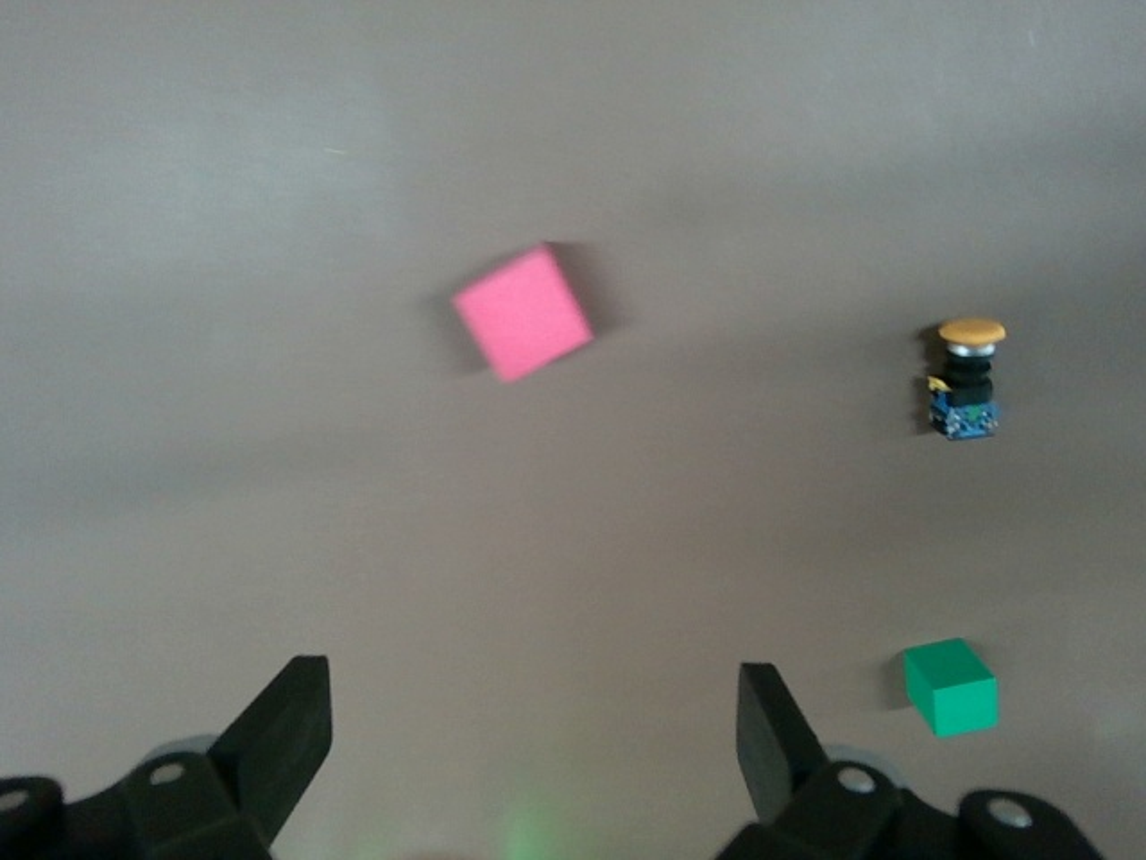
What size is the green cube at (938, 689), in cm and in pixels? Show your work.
Actual span: about 6.8 cm
Edge pixels: (908, 695), (994, 679)
Apparent span = sqrt((994 - 908)^2 + (695 - 679)^2) = 87 px
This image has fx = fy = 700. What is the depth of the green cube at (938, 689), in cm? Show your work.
Distance from the camera = focal length * actual span / apparent span = 700 * 6.8 / 87 = 54.7 cm
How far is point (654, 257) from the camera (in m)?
0.458
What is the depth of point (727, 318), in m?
0.474
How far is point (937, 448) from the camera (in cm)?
51.5
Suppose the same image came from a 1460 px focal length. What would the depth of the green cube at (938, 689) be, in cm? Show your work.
Distance from the camera = focal length * actual span / apparent span = 1460 * 6.8 / 87 = 114.1 cm
